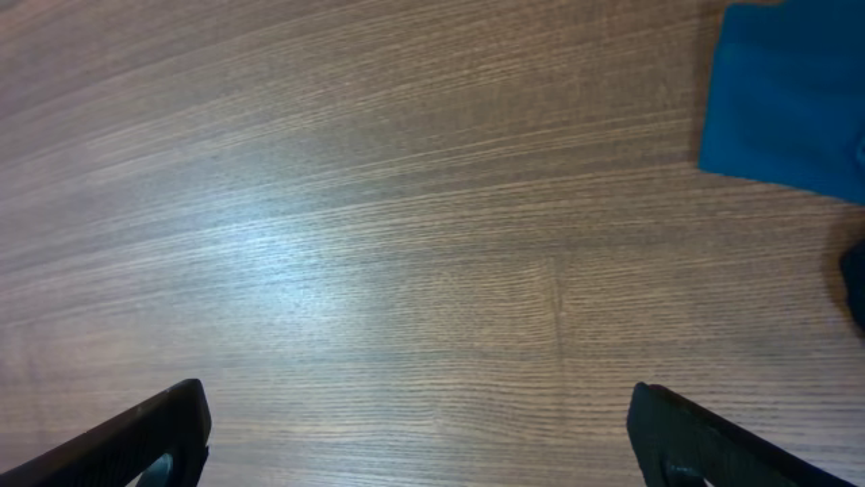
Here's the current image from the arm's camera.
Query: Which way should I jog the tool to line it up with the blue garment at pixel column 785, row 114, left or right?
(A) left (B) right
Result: B
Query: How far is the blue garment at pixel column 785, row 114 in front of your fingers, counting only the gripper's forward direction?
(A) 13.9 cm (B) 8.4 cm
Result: A
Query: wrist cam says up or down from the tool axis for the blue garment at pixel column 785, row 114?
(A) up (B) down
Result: A
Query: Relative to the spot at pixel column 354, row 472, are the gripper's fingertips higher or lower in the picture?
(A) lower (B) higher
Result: B
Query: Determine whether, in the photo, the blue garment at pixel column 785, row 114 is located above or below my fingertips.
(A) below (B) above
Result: B
